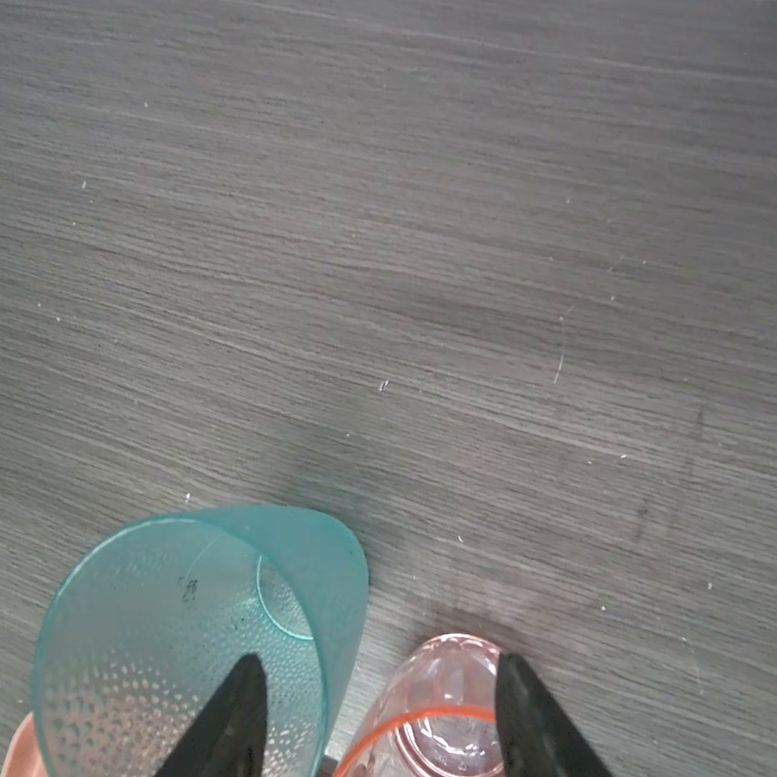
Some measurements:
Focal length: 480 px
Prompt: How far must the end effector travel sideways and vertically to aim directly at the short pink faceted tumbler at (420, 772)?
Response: 1.6 cm right; 14.5 cm down

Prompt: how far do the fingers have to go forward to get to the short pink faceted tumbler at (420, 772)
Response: 5.9 cm

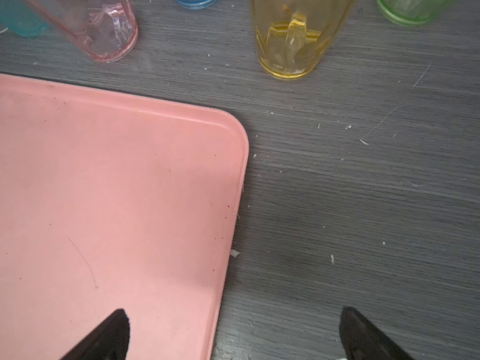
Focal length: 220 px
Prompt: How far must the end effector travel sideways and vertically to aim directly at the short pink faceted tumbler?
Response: 11.6 cm left; 12.6 cm up

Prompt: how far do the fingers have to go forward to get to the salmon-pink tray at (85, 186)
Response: 12.3 cm

